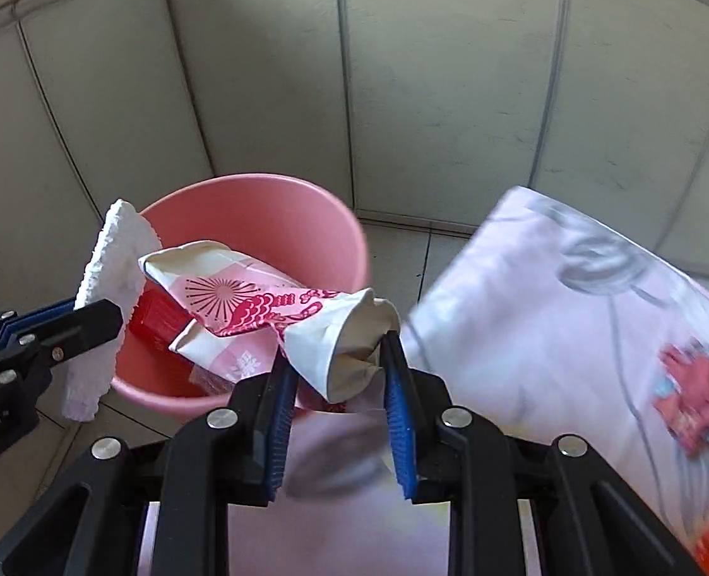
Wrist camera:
The table located at (555, 282) lies at roughly 25.3 centimetres from the camera.
In this image, the depth of the paper cup located at (268, 309) is roughly 11.8 centimetres.
In camera coordinates, pixel (281, 510) has a depth of 16.9 centimetres.
From where the picture was taken, pixel (237, 439) is about 7.5 centimetres away.
